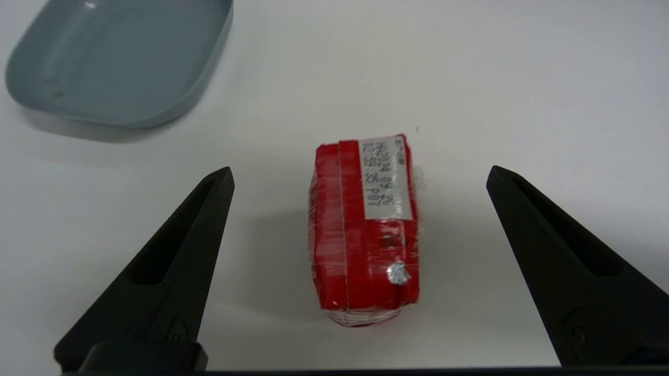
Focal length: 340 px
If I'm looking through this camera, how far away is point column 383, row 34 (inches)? 8.8
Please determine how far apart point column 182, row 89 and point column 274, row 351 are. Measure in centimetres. 17.0
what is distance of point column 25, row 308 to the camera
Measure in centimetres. 17.5
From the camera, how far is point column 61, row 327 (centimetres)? 17.0
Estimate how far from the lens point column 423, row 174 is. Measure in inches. 7.3
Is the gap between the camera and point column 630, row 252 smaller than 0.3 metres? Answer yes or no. Yes
